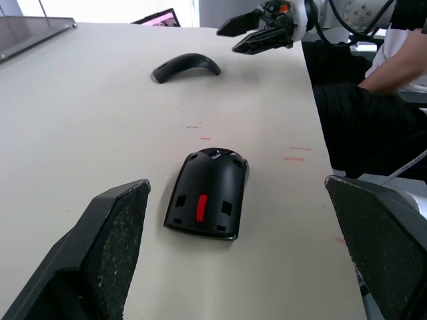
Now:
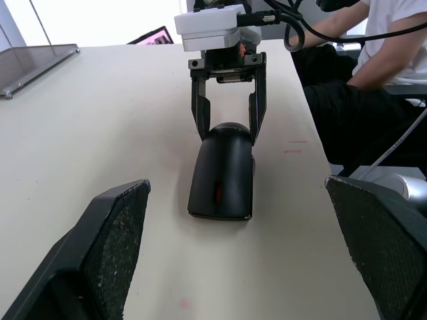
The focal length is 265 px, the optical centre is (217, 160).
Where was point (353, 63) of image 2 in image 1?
[368, 65]
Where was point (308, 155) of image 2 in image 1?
[311, 166]
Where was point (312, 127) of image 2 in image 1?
[319, 132]
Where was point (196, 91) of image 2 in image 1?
moved
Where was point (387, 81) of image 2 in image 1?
[402, 86]
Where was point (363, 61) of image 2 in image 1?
[378, 63]
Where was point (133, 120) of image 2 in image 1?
[121, 106]
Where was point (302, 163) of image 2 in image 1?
[304, 175]
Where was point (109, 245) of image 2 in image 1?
on the gripper
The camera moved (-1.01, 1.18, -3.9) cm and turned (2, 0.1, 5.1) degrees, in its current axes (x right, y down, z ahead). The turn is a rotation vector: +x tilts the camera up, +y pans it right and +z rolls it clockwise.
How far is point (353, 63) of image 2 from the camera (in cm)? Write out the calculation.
Match in image 1: (368, 65)
Lens distortion: small
With the camera's turn undone = (368, 65) rotated by (-2, -0.1, -5.1) degrees = (357, 63)
Shift in x = 357 − 353 = 4 px, too small to triangulate
Depth ≈ 99.6 cm
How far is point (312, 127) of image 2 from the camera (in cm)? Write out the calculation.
Match in image 1: (319, 132)
Lens distortion: small
With the camera's turn undone = (319, 132) rotated by (-2, -0.1, -5.1) degrees = (316, 132)
Shift in y = 132 − 127 = 5 px, too small to triangulate
Depth ≈ 34.8 cm
